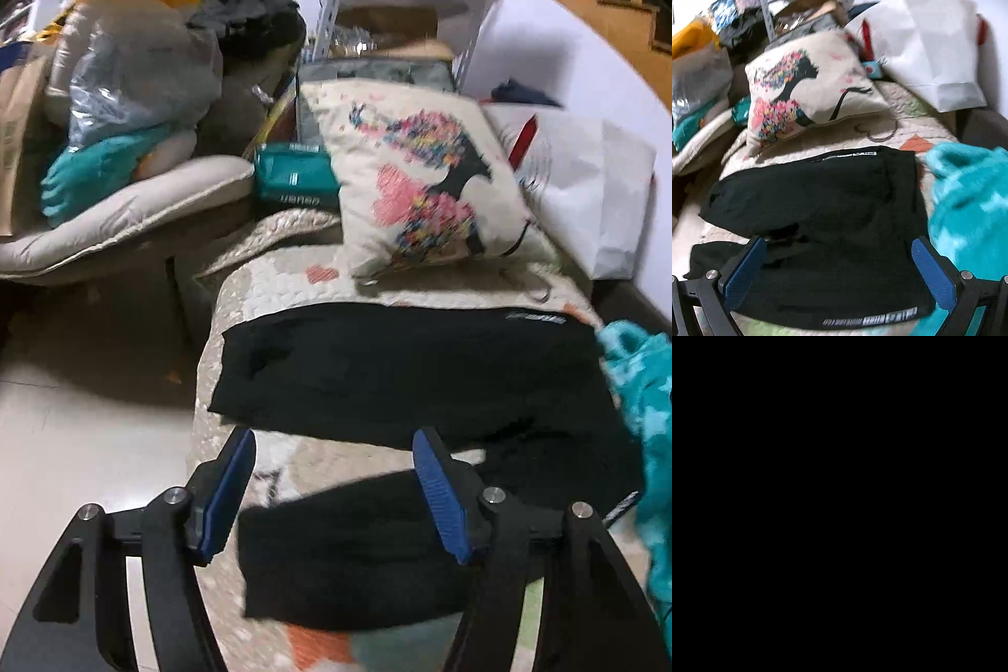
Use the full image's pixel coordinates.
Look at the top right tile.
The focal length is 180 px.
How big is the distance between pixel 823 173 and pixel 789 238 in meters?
0.14

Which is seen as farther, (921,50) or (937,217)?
(921,50)

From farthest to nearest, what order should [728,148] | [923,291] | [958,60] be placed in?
[728,148] > [958,60] > [923,291]

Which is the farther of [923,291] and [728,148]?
[728,148]

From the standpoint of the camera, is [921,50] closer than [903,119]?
Yes

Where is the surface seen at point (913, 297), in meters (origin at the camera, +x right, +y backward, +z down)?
(0.104, -0.179, 0.177)

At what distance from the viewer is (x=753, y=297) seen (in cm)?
19.9

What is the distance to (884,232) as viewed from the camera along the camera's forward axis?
24.9 cm

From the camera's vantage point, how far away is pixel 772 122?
15.76 inches

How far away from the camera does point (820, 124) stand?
0.41m

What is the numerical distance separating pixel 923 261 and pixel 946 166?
0.24m

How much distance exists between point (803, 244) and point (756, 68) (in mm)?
549

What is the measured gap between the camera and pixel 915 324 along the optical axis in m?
0.15

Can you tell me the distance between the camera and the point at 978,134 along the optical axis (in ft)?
1.09

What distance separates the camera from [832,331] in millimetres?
169

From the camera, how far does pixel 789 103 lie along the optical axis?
0.39m

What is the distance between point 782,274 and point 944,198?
0.921ft

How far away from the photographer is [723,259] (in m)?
0.24

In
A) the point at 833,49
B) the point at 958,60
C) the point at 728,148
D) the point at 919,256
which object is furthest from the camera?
the point at 728,148

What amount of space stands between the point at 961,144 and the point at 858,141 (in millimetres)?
240

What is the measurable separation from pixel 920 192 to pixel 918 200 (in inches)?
0.85

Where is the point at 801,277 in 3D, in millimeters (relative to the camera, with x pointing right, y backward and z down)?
(-61, -229, 169)

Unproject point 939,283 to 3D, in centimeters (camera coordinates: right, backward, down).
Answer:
(5.0, -6.2, 5.6)
